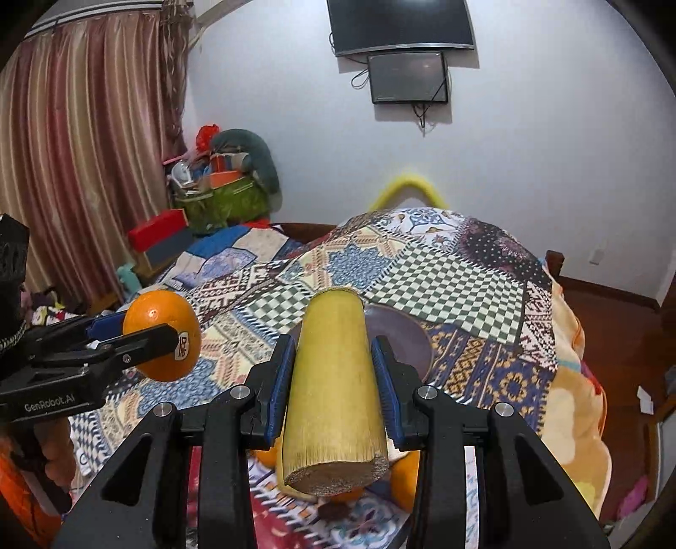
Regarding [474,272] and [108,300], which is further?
[108,300]

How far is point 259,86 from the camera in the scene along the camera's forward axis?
133.9 cm

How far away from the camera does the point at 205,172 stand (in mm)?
1498

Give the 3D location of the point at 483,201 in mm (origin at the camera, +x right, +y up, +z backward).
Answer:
(828, 427, -1196)

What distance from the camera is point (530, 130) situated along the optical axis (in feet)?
2.802

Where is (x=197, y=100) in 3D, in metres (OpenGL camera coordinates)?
(-1.094, 1.478, -1.573)

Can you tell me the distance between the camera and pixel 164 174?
1531mm

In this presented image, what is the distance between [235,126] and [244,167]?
0.411m

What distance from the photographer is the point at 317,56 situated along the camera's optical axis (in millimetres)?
1098

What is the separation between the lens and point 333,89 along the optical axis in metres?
1.197

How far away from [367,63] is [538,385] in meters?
1.440

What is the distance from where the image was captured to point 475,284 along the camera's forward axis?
16.86 inches

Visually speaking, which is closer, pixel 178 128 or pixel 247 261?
pixel 247 261

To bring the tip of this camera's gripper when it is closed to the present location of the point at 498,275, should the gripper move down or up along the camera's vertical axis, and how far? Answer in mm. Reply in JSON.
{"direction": "up", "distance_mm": 46}

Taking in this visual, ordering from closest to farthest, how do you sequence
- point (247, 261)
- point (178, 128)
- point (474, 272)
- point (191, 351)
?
point (191, 351), point (474, 272), point (247, 261), point (178, 128)

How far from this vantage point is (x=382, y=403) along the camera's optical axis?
0.278 feet

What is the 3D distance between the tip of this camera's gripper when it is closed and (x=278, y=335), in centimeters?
25.1

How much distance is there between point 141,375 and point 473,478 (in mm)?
462

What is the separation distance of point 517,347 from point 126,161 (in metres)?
2.109

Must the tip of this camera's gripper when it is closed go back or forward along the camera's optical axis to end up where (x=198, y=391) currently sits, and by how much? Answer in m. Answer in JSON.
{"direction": "forward", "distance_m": 0.147}

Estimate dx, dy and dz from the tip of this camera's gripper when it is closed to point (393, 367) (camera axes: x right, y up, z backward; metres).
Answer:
(0.022, 0.004, 0.039)

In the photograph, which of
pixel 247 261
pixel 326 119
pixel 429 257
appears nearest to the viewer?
pixel 429 257

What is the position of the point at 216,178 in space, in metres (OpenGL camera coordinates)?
(-0.697, 0.623, -1.413)

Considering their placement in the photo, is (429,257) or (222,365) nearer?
(222,365)

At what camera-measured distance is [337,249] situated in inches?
21.95

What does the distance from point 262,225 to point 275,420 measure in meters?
1.145

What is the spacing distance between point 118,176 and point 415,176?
1921 millimetres
